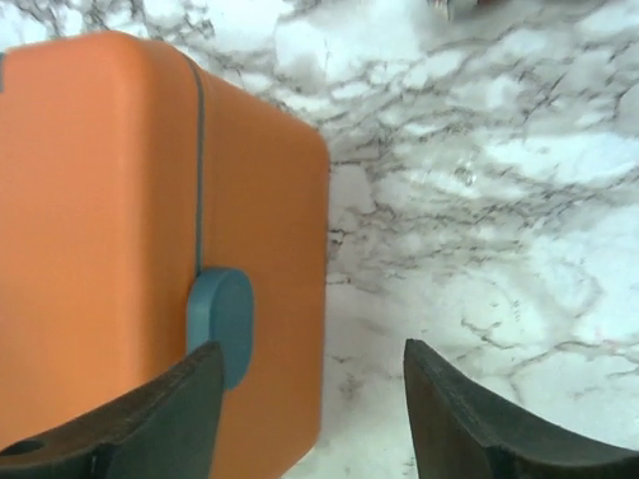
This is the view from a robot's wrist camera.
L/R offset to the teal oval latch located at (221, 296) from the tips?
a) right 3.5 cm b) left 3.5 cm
b) left 3.5 cm
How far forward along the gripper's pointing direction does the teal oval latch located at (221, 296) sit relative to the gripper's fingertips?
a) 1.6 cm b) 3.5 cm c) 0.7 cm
b) 3.5 cm
